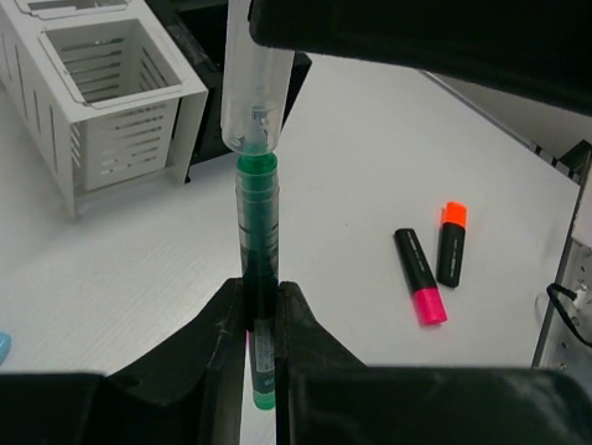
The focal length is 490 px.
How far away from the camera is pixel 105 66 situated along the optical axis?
0.404m

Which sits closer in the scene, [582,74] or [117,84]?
[582,74]

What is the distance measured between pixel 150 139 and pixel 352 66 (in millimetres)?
360

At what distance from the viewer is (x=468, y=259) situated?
54.4cm

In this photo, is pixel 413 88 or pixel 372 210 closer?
pixel 372 210

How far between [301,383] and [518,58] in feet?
0.221

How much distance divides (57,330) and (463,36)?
37.0 cm

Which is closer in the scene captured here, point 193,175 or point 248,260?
point 248,260

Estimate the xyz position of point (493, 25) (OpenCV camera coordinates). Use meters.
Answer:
(0.031, -0.031, 0.077)

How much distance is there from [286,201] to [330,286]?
0.101 meters

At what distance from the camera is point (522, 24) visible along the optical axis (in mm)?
77

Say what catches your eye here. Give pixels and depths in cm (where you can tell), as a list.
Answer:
- green pen [258,218]: 11.5 cm
- white bin [114,97]

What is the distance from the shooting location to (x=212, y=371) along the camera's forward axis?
79 mm

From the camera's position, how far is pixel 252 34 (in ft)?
0.249

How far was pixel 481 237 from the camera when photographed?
570 millimetres

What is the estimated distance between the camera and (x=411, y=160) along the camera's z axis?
1.972 feet

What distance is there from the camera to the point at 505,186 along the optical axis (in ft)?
2.083

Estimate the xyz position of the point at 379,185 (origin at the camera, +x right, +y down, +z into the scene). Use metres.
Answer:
(0.095, -0.042, 0.561)
